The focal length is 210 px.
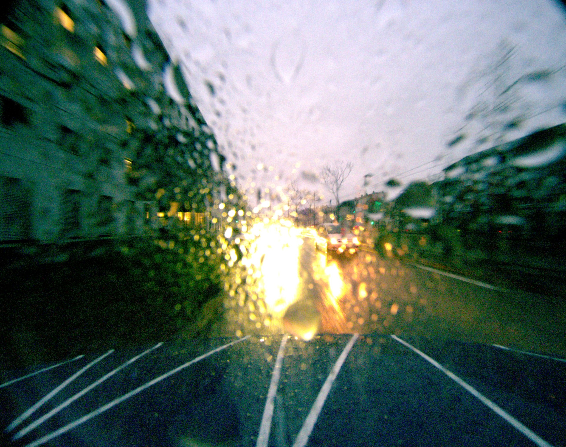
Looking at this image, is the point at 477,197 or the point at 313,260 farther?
the point at 477,197

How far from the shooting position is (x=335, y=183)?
827 inches

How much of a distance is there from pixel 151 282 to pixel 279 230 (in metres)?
11.4

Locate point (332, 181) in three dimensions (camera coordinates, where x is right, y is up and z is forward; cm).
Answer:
(511, 431, 2160)

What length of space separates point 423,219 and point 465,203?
9241 mm

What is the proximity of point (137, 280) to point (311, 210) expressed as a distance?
2847 centimetres

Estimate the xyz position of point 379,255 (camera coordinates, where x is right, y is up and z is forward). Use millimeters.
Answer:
(4649, -1566, 9968)

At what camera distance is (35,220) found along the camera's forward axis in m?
10.5

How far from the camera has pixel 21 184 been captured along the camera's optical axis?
10.1 meters

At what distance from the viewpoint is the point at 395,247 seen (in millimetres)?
10239

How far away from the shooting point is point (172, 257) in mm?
8813

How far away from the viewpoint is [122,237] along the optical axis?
16754 millimetres

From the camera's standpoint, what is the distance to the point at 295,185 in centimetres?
4483

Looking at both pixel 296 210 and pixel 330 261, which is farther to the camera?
pixel 296 210

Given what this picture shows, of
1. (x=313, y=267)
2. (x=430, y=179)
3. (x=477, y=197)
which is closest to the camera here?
(x=313, y=267)

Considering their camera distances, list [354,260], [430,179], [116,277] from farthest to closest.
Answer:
[430,179] > [354,260] > [116,277]

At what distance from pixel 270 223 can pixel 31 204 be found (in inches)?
500

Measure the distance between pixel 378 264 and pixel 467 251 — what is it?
2720 mm

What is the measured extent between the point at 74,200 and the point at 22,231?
10.9 ft

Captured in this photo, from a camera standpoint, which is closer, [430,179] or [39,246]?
[39,246]

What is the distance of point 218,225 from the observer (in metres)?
51.8

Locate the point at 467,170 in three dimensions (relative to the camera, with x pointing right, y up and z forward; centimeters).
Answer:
(3845, 1113, 4329)

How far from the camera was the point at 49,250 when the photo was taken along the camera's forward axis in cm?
1009
